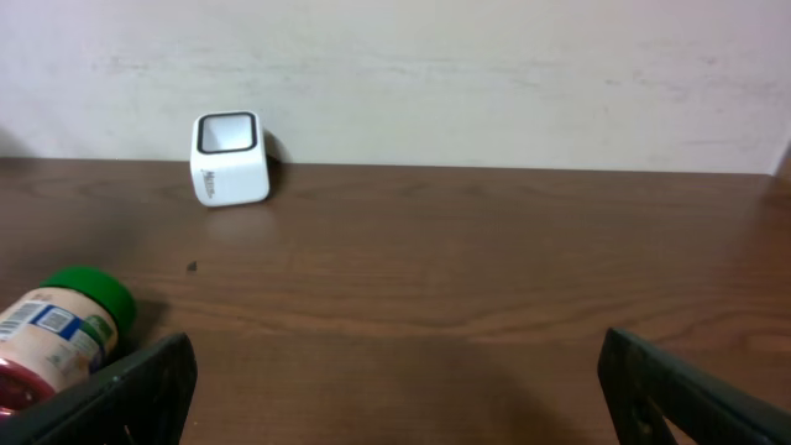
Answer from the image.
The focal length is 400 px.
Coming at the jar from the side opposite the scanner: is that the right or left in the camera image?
left

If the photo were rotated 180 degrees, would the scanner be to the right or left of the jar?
left

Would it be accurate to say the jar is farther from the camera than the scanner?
no

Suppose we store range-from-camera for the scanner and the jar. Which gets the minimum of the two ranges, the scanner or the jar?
the jar

